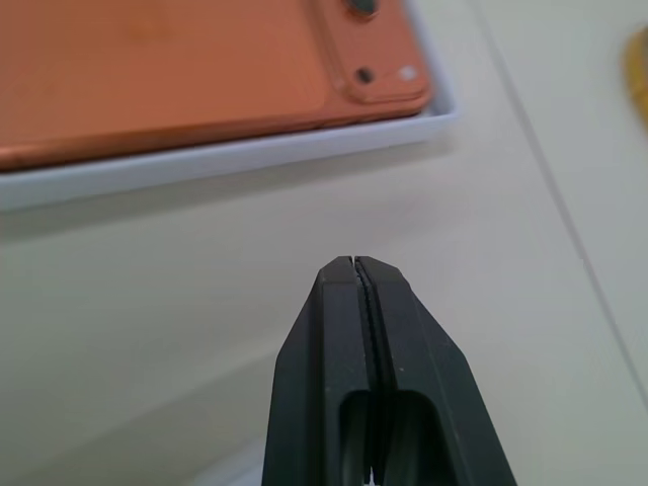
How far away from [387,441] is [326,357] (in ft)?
0.06

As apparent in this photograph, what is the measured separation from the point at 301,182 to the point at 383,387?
0.11 meters

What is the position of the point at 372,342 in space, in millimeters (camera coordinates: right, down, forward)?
(9, 17, 68)

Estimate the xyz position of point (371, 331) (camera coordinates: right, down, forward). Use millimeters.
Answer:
(9, 15, 70)

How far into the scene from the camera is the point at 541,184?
22.6cm

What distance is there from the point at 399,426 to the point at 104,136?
11.3 cm

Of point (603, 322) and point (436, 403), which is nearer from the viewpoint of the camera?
point (436, 403)

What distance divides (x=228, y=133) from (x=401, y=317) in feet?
0.32

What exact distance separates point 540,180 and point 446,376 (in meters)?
0.20

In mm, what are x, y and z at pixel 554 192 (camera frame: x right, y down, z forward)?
(135, -29, 228)

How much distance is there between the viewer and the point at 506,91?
0.767 feet

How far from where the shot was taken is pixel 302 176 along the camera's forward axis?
163 millimetres

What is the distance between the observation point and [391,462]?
6.4 cm

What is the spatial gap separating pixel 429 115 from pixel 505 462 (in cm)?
16.1

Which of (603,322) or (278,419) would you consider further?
(603,322)

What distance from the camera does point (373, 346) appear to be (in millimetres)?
67

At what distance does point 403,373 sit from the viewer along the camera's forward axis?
0.06 m

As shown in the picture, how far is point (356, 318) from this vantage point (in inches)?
2.72

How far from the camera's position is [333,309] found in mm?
71

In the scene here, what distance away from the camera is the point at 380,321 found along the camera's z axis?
69 millimetres
